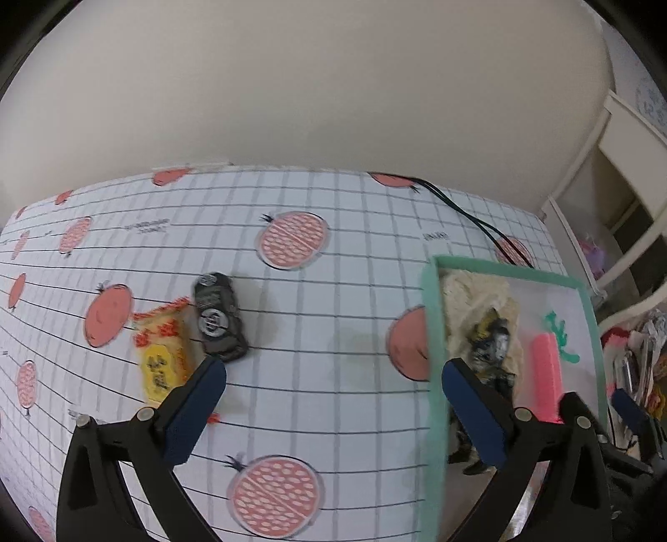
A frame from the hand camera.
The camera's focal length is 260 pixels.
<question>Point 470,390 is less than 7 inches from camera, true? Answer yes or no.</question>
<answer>yes</answer>
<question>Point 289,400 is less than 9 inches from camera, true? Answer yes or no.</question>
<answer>yes</answer>
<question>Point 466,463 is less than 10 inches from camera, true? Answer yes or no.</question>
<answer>yes</answer>
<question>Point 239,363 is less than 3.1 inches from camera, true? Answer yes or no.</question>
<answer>no</answer>
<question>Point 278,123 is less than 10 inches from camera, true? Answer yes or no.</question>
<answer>no</answer>
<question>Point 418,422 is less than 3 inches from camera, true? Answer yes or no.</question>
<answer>no</answer>
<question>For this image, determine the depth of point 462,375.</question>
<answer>approx. 3.3 inches</answer>
